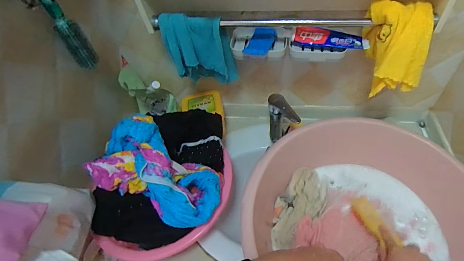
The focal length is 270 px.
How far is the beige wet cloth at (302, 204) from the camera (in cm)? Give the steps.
Opposite edges: (320, 177), (272, 249)
Physical size ≈ 20.1 cm
Apparent size = √((320 - 272)² + (249 - 177)²) = 87 px
Distance = focal length · physical size / apparent size = 270 · 20.1 / 87 = 62.4 cm
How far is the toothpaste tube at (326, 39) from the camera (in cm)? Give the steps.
Opposite edges: (292, 37), (368, 41)
Physical size ≈ 16.9 cm
Apparent size = √((368 - 292)² + (41 - 37)²) = 76 px
Distance = focal length · physical size / apparent size = 270 · 16.9 / 76 = 60.0 cm
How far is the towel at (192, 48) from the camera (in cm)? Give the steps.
Opposite edges: (157, 17), (237, 78)
Physical size ≈ 23.0 cm
Apparent size = √((237 - 157)² + (78 - 17)²) = 101 px
Distance = focal length · physical size / apparent size = 270 · 23.0 / 101 = 61.5 cm
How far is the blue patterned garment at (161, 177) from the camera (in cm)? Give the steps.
Opposite edges: (109, 140), (210, 217)
Physical size ≈ 25.8 cm
Apparent size = √((210 - 109)² + (217 - 140)²) = 127 px
Distance = focal length · physical size / apparent size = 270 · 25.8 / 127 = 54.9 cm
